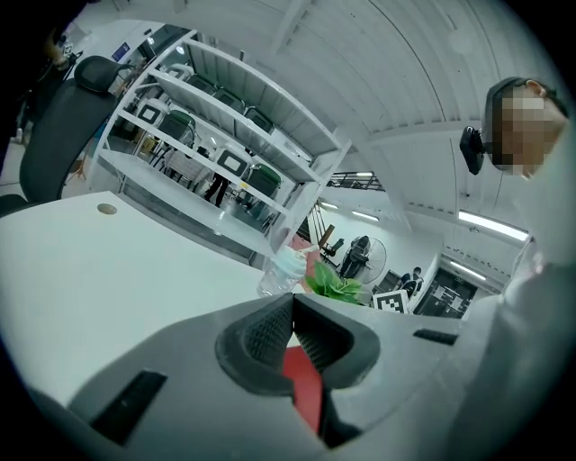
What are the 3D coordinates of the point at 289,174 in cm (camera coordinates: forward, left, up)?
(158.8, 1.5, 64.6)

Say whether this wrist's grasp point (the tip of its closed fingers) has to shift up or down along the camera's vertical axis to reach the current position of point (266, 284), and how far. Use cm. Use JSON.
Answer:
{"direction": "down", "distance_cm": 9.7}

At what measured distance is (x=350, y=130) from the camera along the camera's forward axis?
1.70 metres

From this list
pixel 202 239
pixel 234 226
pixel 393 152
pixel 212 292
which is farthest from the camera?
pixel 393 152

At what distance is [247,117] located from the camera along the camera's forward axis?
3.037ft

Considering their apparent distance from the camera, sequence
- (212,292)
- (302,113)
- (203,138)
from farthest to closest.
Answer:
(203,138) → (302,113) → (212,292)

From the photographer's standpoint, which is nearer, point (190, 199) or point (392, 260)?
point (190, 199)

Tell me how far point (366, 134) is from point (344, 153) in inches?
46.55

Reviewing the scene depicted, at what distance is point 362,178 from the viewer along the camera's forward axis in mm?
4600

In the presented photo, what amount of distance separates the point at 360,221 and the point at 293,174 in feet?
13.52

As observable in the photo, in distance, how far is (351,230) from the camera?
482.2cm

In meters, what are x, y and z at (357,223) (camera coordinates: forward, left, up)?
(4.765, -2.512, 0.125)

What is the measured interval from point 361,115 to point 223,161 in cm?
207.5

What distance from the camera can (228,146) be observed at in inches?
37.93

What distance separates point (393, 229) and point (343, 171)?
319.0cm

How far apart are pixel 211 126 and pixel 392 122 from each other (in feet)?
7.65

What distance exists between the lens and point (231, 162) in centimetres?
101.8

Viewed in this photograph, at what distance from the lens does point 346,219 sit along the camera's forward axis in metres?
5.19

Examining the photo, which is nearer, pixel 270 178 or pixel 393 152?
pixel 270 178

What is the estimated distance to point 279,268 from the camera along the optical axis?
0.33 metres

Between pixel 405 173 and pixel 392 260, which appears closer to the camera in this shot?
pixel 405 173

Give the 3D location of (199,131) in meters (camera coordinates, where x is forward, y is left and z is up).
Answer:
(4.202, 3.697, 3.867)

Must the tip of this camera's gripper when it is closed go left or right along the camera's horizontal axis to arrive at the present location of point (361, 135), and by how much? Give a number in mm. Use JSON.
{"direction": "right", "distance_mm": 1115}

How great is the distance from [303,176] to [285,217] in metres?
0.54

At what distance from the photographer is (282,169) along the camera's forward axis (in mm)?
1578

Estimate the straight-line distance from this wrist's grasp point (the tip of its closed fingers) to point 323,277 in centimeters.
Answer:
24.1

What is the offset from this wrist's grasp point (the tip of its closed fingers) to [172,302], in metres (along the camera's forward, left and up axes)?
(0.058, 0.208, -0.074)
